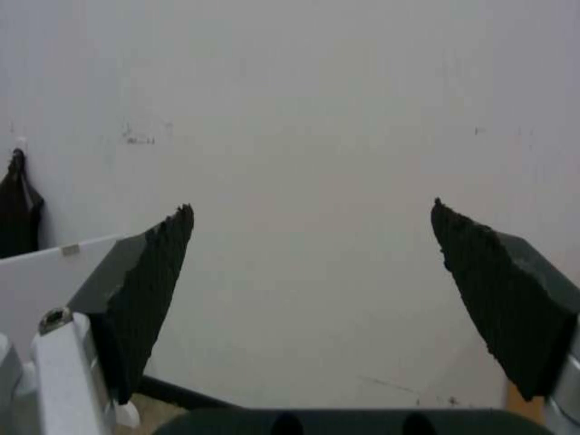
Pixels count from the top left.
Q: Can you tell how far the spot at pixel (x=6, y=231) is from the camera?
(1) 62.6 centimetres
(2) 36.8 centimetres
(3) 21.6 centimetres
(4) 106.5 centimetres
A: 4
Q: What's the range from the camera to the spot at pixel (x=470, y=169)?
(1) 65.3 centimetres
(2) 130.3 centimetres
A: 1
Q: Estimate the distance from the camera to the spot at pixel (x=422, y=25).
(1) 113.9 centimetres
(2) 65.4 centimetres
A: 2
Q: Report the point-to-point distance between the spot at pixel (x=508, y=184) and the spot at pixel (x=470, y=169).
(1) 7.7 centimetres
(2) 4.5 centimetres
(3) 2.6 centimetres
(4) 1.5 centimetres
A: 1
Q: The spot at pixel (x=508, y=184) is less than 40 centimetres from camera, true?
(1) Yes
(2) No
A: 2
Q: Give me the depth of the spot at pixel (x=468, y=105).
(1) 64.3 centimetres
(2) 19.8 centimetres
(3) 35.7 centimetres
A: 1
Q: Is the camera more than 120 centimetres away from the spot at pixel (x=346, y=181)?
(1) No
(2) Yes
A: 1
